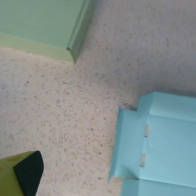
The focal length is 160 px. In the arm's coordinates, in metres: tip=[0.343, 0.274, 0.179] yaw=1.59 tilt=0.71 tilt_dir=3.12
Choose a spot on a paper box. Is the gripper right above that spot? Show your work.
Paper box: pixel (190, 130)
Spot straight below the gripper: (116, 147)
Offset right in the image ~ 0.120 m
Offset up in the image ~ 0.024 m
Image right, in the arm's axes = (cos(yaw), sin(yaw)) = (cos(1.59), sin(1.59)) = (-0.019, 1.000)
Image up, in the arm's axes = (-sin(yaw), cos(yaw)) = (-1.000, -0.019)
Move = offset right * image right + offset up * image up = 0.120 * (-0.019, 1.000) + 0.024 * (-1.000, -0.019) = (-0.026, 0.120) m
Goal = tip + move = (0.343, 0.274) + (-0.026, 0.120) = (0.317, 0.394) m
Length of the move = sqrt((-0.026)**2 + 0.120**2) = 0.123 m
Lined up (within 0.02 m)? 0.123 >= 0.02, so no
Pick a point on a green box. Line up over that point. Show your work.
Green box: pixel (40, 24)
Spot straight below the gripper: (116, 147)
Offset right in the image ~ -0.117 m
Offset up in the image ~ 0.186 m
Image right, in the arm's axes = (cos(yaw), sin(yaw)) = (cos(1.59), sin(1.59)) = (-0.019, 1.000)
Image up, in the arm's axes = (-sin(yaw), cos(yaw)) = (-1.000, -0.019)
Move = offset right * image right + offset up * image up = -0.117 * (-0.019, 1.000) + 0.186 * (-1.000, -0.019) = (-0.184, -0.121) m
Goal = tip + move = (0.343, 0.274) + (-0.184, -0.121) = (0.159, 0.153) m
Length of the move = sqrt((-0.184)**2 + (-0.121)**2) = 0.220 m
Lined up before moving (within 0.02 m)? 0.220 >= 0.02, so no
